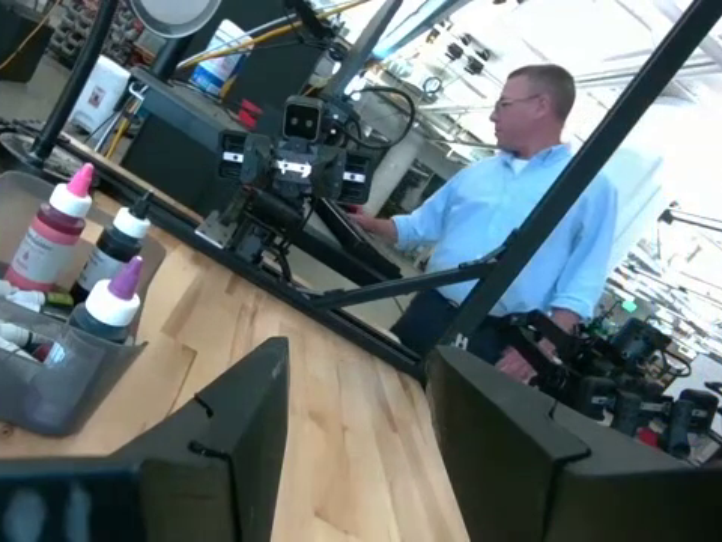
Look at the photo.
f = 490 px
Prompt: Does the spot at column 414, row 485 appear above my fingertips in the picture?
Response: No.

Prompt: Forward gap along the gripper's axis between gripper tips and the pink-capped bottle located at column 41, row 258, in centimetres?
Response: It's 14.6 centimetres.

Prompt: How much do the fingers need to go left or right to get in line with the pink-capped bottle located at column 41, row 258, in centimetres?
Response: Roughly 15.7 centimetres to the left for the pink-capped bottle located at column 41, row 258.

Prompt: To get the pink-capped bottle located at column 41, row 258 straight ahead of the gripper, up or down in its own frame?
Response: To aim directly at the pink-capped bottle located at column 41, row 258, the end effector must shift, in its own frame, down.

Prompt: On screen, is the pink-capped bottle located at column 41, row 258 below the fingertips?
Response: No.

